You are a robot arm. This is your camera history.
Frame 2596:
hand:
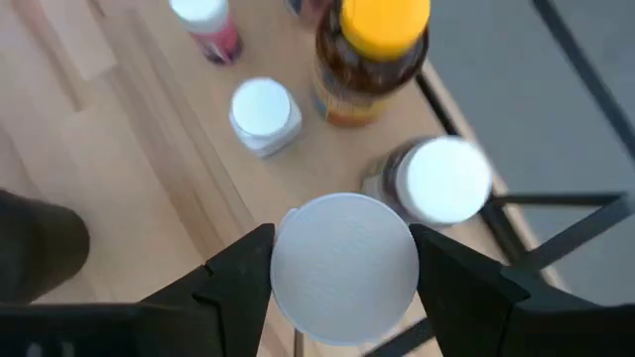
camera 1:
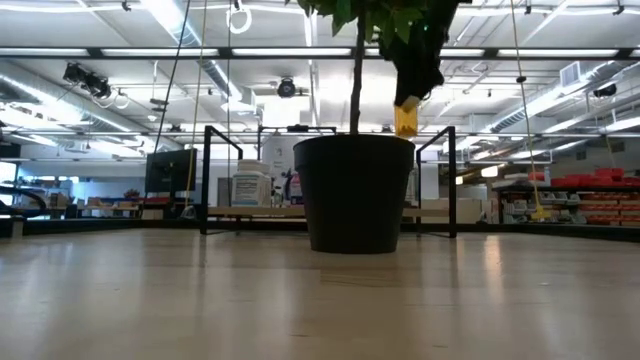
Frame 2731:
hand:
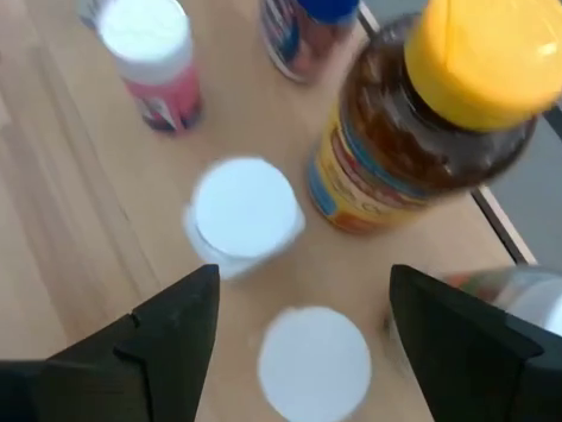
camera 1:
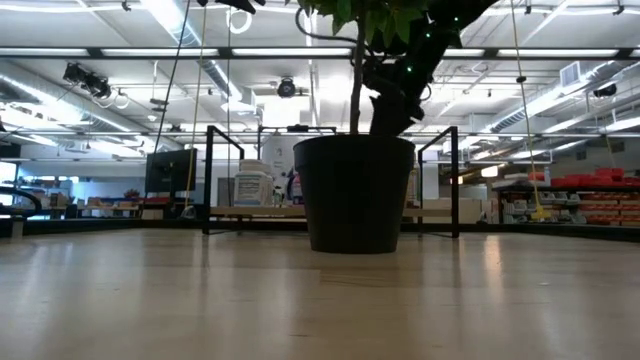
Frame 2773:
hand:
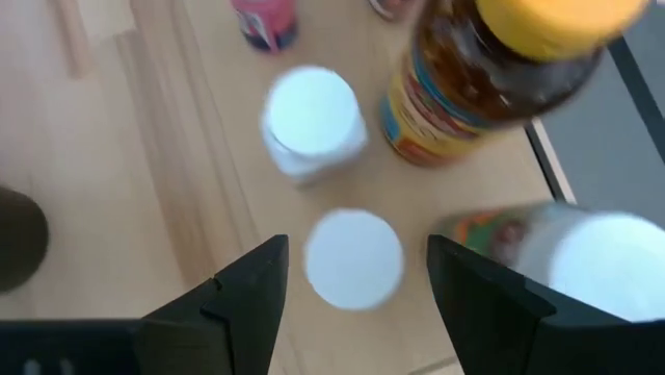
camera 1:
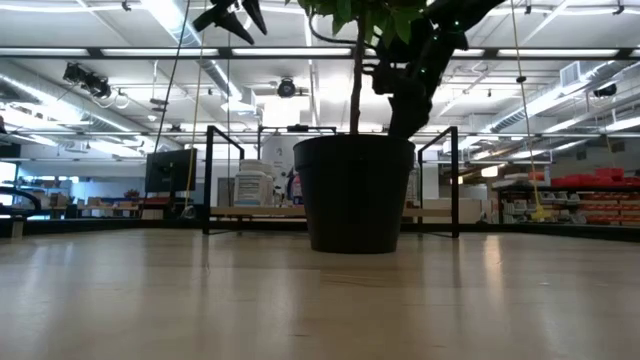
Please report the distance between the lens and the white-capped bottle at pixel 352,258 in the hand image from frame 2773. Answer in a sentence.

The camera is 15.8 cm from the white-capped bottle at pixel 352,258 in the hand image from frame 2773.

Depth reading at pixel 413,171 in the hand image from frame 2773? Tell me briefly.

Close to 22.9 cm.

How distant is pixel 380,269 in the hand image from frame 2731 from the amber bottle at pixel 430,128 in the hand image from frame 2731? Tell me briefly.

12.1 cm

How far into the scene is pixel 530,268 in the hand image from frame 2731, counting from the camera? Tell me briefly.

15.2 cm from the camera.

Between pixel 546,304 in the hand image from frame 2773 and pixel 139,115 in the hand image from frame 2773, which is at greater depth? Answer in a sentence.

The farther one is pixel 139,115 in the hand image from frame 2773.

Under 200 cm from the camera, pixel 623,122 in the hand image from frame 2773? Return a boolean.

True

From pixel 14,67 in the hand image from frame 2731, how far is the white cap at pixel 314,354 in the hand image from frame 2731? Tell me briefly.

approx 30.1 cm

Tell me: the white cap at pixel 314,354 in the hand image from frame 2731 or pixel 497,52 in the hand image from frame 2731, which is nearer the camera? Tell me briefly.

Should be pixel 497,52 in the hand image from frame 2731.

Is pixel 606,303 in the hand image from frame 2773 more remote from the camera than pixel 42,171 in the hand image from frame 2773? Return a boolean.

False

